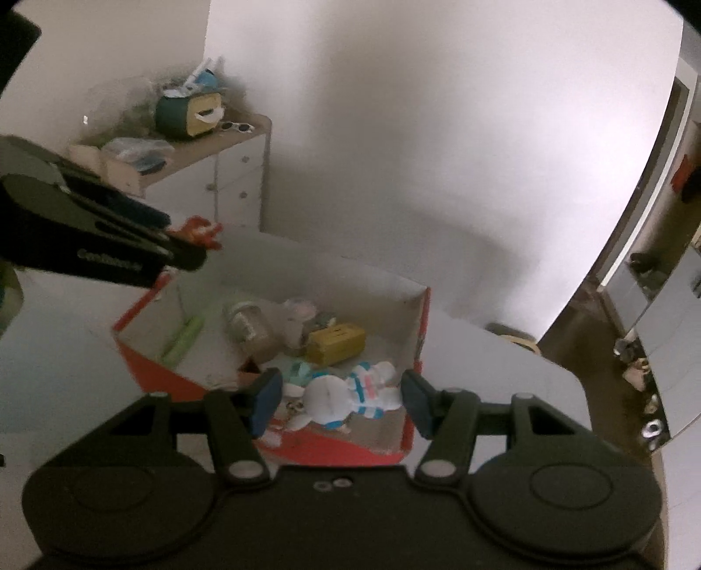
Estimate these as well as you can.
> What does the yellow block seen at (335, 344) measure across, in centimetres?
4.3 centimetres
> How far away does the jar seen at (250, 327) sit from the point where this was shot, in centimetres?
35.1 centimetres
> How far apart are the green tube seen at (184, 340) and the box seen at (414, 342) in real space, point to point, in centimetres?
26.4 centimetres
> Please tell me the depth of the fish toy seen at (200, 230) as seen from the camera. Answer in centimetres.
19.3 centimetres
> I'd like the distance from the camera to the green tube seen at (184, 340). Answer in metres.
0.356 metres
